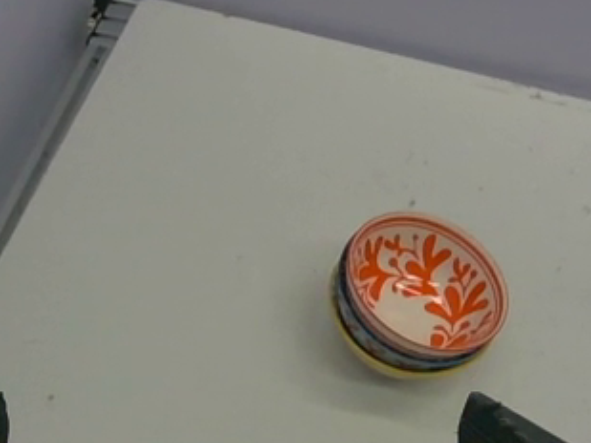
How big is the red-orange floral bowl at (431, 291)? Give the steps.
True size: about 11.8 cm
Edges: (363, 224), (484, 345)
Size in the image = sqrt((484 - 363)^2 + (345 - 224)^2) = 171 px
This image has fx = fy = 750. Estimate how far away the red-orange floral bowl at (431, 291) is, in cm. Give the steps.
Distance = focal length * true size / size in the image = 750 * 11.8 / 171 = 51.8 cm
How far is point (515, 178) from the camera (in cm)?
68.3
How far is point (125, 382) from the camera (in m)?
0.523
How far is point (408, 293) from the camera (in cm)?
55.1
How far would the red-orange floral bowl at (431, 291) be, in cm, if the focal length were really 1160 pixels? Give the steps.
Distance = focal length * true size / size in the image = 1160 * 11.8 / 171 = 80.0 cm
